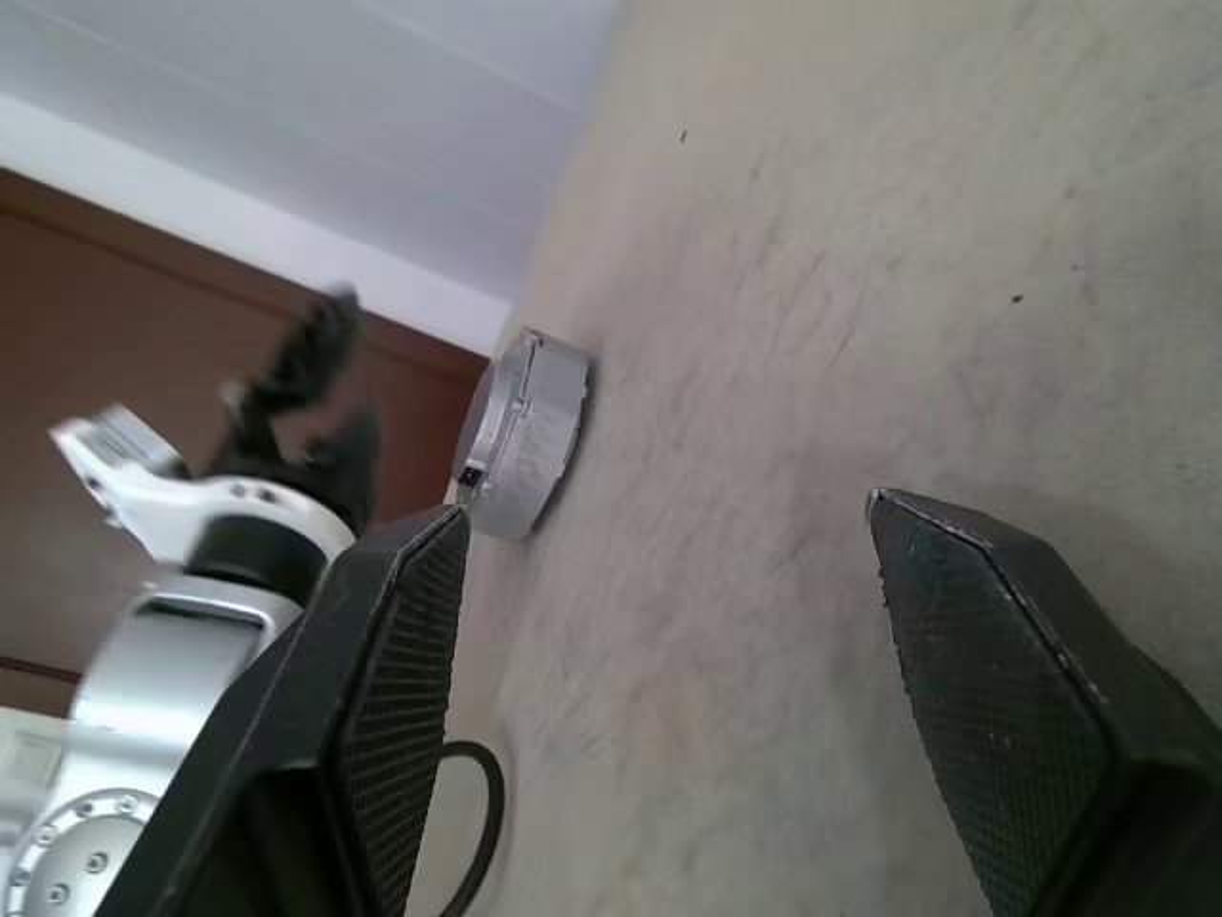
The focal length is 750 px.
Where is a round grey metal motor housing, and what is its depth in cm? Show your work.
Pixel: (524, 419)
Endpoints: (486, 534), (551, 338)
Apparent size = √((551 - 486)² + (534 - 338)²) = 206 px
Actual size ≈ 8.5 cm
Distance from the camera = focal length × actual size / apparent size = 750 × 8.5 / 206 = 30.9 cm
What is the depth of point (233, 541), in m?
0.25
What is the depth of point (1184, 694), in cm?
6.0
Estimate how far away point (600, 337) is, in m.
0.31
